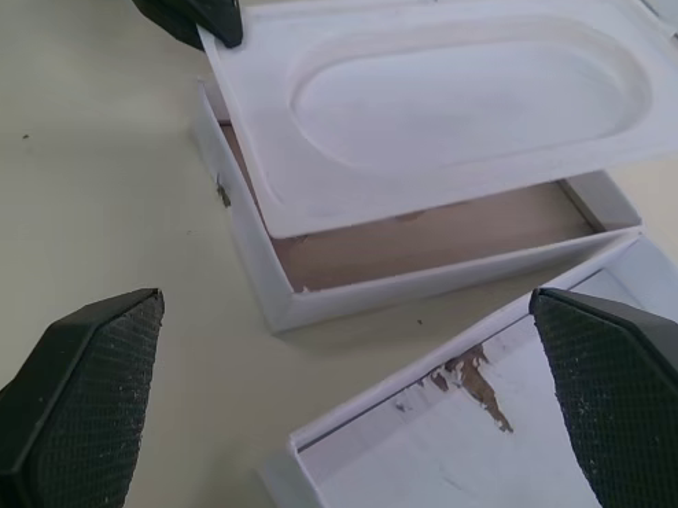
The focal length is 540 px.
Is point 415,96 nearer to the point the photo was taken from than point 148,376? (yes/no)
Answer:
no
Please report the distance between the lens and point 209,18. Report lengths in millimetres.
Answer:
It's roughly 167 mm from the lens.
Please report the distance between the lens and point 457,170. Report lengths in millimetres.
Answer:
Its depth is about 169 mm.
